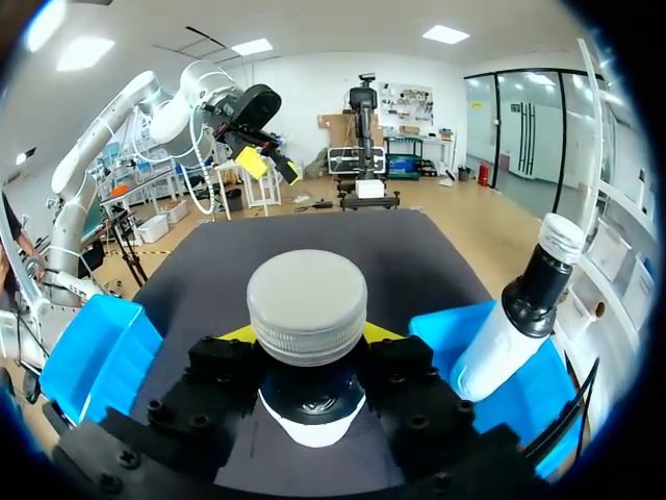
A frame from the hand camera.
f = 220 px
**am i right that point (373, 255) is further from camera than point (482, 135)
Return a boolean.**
false

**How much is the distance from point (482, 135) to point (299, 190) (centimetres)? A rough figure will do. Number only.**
376

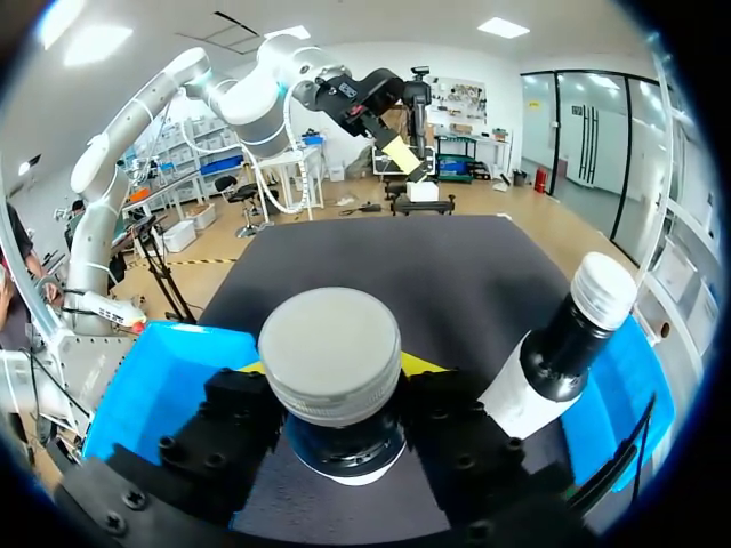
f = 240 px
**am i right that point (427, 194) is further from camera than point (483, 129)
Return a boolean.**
false

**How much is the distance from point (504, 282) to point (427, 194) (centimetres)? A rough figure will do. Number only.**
214

